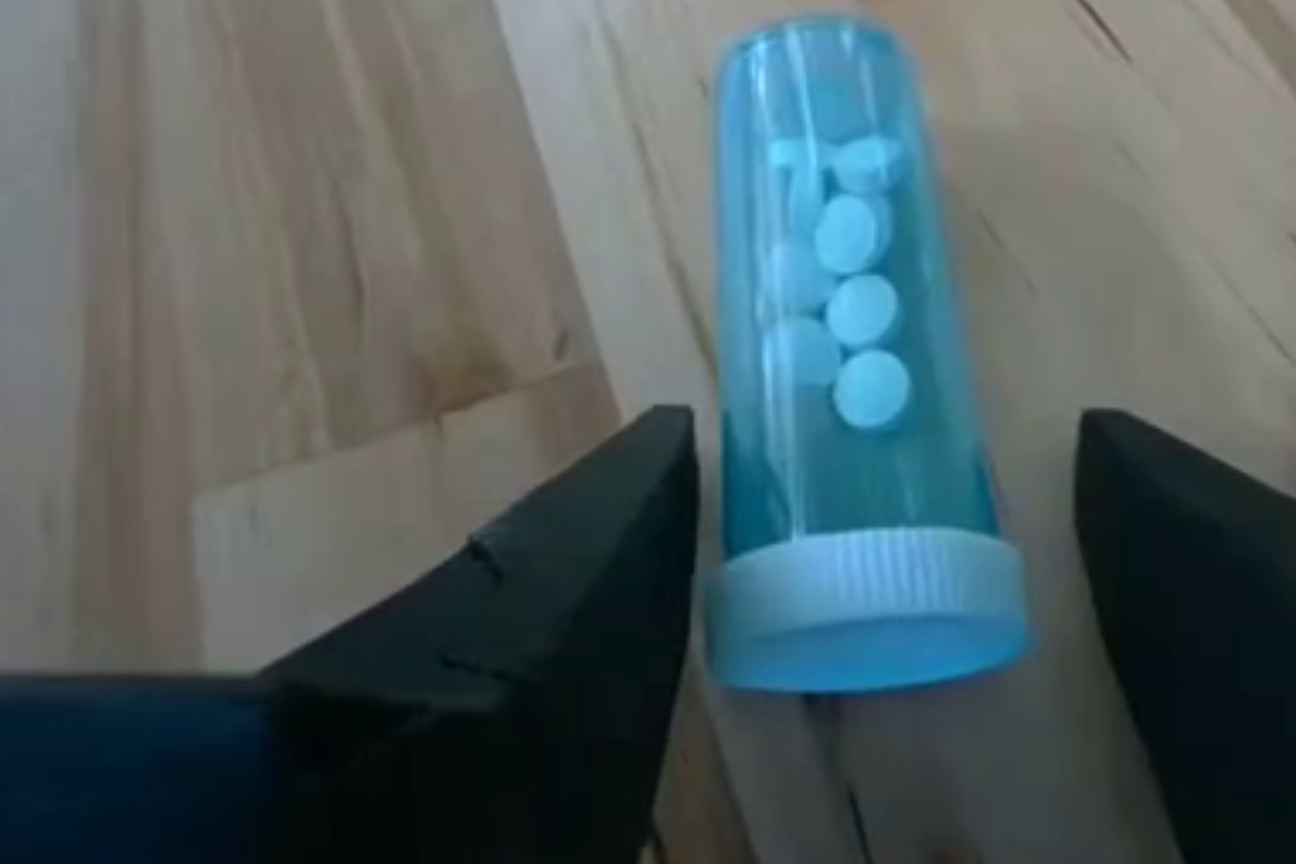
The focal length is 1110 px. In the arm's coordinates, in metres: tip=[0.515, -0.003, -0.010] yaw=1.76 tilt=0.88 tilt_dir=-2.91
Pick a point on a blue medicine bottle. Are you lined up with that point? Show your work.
Blue medicine bottle: pixel (855, 406)
Where the gripper would land, going straight down: (908, 462)
Offset right in the picture ≈ -0.005 m
Offset up in the picture ≈ -0.002 m
Picture right, in the arm's axes = (cos(yaw), sin(yaw)) = (cos(1.76), sin(1.76)) = (-0.188, 0.982)
Picture up, in the arm's axes = (-sin(yaw), cos(yaw)) = (-0.982, -0.188)
Move = offset right × picture right + offset up × picture up = -0.005 × (-0.188, 0.982) + (-0.002) × (-0.982, -0.188) = (0.003, -0.005) m
New position = tip + move = (0.515, -0.003) + (0.003, -0.005) = (0.518, -0.008) m
Distance to move = √(0.003² + (-0.005)²) = 0.006 m
Lined up (within 0.02 m)? 0.006 < 0.02, so yes
